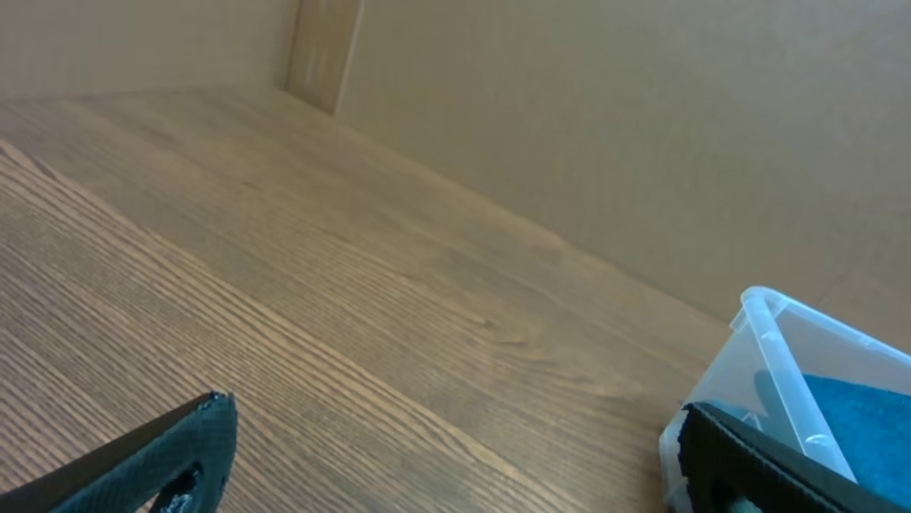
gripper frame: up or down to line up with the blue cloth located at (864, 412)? To aim directly at the blue cloth located at (864, 412), the end effector must shift, in its own frame, down.
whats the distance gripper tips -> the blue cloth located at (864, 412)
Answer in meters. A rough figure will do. The separation between the fingertips and the blue cloth measures 0.28 m.
